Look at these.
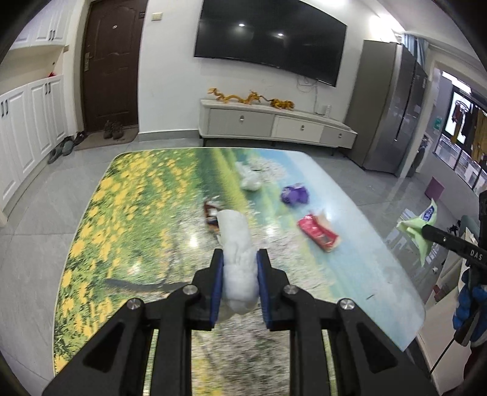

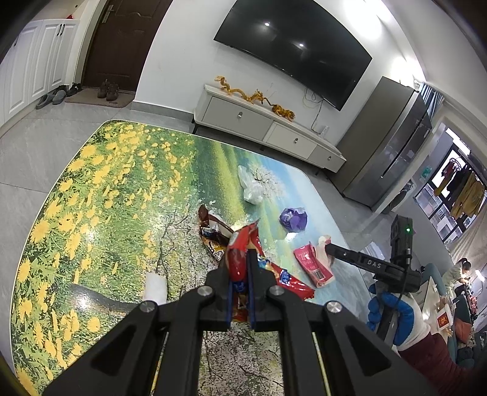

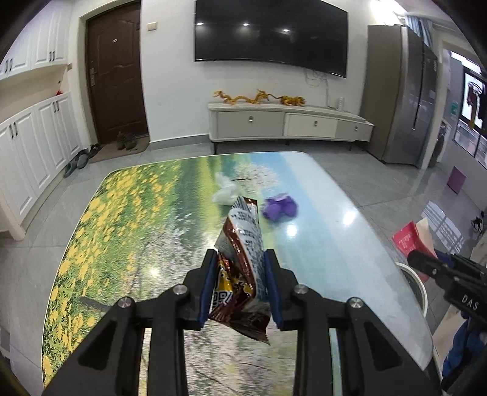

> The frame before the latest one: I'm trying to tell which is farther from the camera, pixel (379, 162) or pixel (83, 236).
Pixel (379, 162) is further.
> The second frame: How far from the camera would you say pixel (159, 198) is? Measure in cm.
It's roughly 25.1 cm from the lens.
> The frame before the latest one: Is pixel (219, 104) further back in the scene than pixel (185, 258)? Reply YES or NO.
YES
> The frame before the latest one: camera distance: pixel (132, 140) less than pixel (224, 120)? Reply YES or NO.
YES
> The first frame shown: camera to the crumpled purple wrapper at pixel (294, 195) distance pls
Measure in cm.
Roughly 34.0 cm from the viewpoint.
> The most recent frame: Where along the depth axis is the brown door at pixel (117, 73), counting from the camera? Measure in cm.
I'd say 147.6 cm.
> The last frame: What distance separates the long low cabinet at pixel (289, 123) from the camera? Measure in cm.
Its depth is about 152.3 cm.
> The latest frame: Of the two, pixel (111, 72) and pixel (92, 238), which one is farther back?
Probably pixel (111, 72).
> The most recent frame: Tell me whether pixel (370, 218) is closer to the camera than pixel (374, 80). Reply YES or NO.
YES
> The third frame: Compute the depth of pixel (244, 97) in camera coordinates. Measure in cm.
It's roughly 146.3 cm from the lens.
